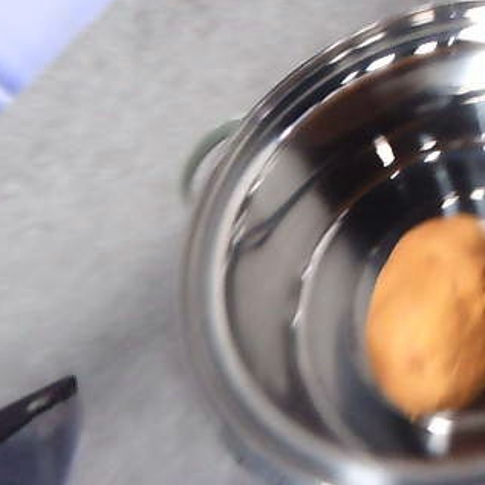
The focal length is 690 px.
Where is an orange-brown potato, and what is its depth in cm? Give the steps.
Pixel: (433, 326)
Opposite edges: (435, 219), (435, 410)
Apparent size = 410 - 219 = 191 px
Physical size ≈ 8.8 cm
Distance from the camera = focal length × physical size / apparent size = 690 × 8.8 / 191 = 31.8 cm
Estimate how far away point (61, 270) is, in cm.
56.1
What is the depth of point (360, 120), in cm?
36.1
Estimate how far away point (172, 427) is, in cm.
45.1
